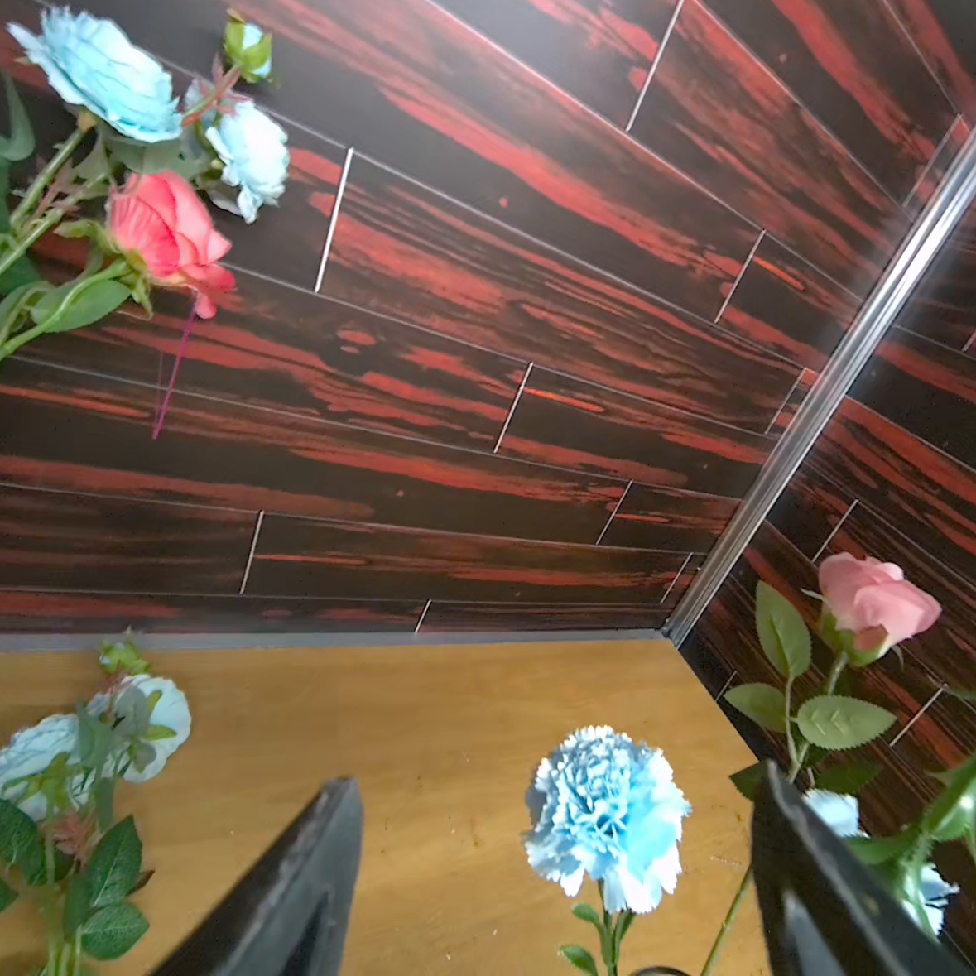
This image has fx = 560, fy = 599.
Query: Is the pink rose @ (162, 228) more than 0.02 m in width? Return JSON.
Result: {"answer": true}
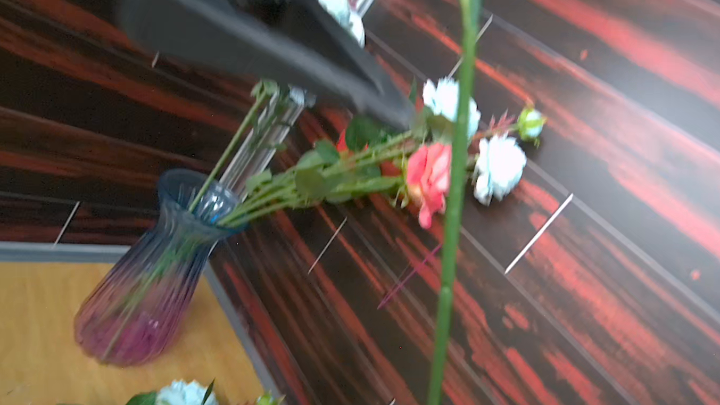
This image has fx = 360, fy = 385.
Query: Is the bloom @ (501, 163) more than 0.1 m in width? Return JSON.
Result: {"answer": false}
